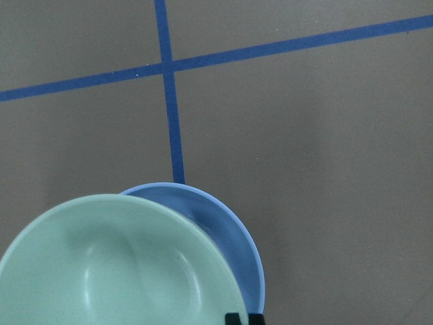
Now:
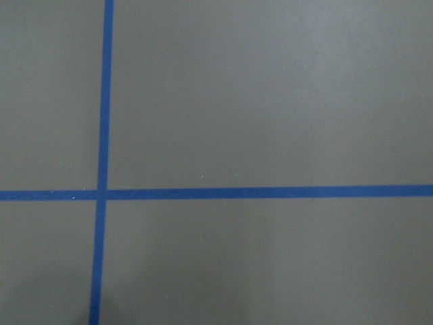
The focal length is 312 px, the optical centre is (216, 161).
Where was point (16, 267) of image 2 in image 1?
[86, 158]
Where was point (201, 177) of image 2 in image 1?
[276, 29]
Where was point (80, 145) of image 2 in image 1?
[136, 19]
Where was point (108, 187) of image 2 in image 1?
[173, 58]
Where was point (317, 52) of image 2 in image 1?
out of view
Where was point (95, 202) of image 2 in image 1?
[161, 76]
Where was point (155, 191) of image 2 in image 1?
[226, 53]
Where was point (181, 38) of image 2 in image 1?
out of view
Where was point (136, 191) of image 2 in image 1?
[205, 57]
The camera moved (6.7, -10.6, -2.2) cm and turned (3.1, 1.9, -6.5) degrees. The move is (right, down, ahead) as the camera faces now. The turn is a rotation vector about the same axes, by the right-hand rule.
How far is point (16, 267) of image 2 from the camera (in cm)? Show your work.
Same point in image 1: (86, 158)
Lens distortion: small
Corrected for the turn = (86, 158) rotated by (-3.1, -1.9, 6.5) degrees = (74, 159)
Shift in y = 159 - 267 = -108 px
Pixels from centre = 159 - 161 = -2 px
Depth = (focal length * move down - pixels from centre * move ahead) / shift = (312 * (-10.6) - (-2) * (-2.2)) / (-108) = (-3307.2 - 4.4) / (-108) = -3311.6 / (-108) = 30.7 cm
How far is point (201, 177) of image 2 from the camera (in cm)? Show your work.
Same point in image 1: (276, 29)
Lens distortion: small
Corrected for the turn = (276, 29) rotated by (-3.1, -1.9, 6.5) degrees = (277, 56)
Shift in y = 56 - 177 = -121 px
Pixels from centre = 56 - 161 = -105 px
Depth = (focal length * move down - pixels from centre * move ahead) / shift = (312 * (-10.6) - (-105) * (-2.2)) / (-121) = (-3307.2 - 231) / (-121) = -3538.2 / (-121) = 29.2 cm
